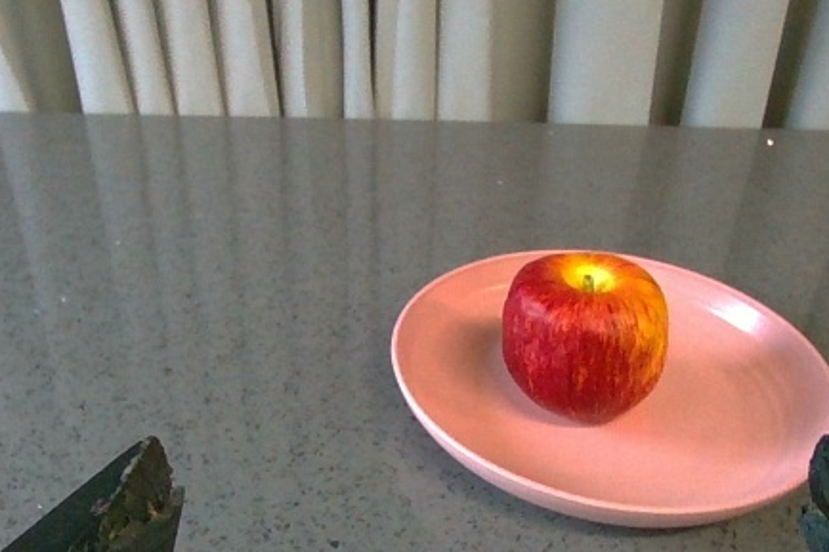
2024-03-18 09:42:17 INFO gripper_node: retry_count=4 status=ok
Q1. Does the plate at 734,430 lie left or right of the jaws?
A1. right

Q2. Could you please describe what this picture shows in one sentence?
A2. A red and yellow apple sits on a pink plate on a speckled grey surface, with pale curtains behind it and dark gripper tips at the lower edges.

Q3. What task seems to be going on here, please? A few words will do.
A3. Possibly picking or placing an apple

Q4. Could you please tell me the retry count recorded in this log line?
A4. The retry count recorded is 4.

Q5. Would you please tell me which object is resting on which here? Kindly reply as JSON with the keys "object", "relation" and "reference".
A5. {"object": "apple", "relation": "on", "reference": "plate"}

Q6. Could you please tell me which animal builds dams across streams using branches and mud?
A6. Beavers build dams across streams using branches and mud.

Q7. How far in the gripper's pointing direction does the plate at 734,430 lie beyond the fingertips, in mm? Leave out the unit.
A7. 177

